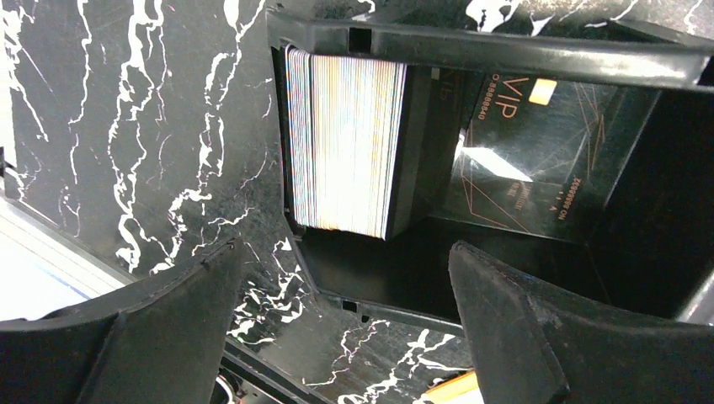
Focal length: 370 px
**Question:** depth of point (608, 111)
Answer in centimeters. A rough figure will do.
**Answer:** Close to 16 cm.

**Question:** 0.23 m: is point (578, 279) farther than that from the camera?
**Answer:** No

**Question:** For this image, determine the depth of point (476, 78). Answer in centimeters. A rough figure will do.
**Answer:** Around 17 cm.

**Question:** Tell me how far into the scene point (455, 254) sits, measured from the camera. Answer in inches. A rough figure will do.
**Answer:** 6 in or so.

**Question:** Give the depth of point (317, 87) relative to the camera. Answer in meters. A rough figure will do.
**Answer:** Estimated at 0.15 m.

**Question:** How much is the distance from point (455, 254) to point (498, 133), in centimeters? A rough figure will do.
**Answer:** Roughly 7 cm in a straight line.

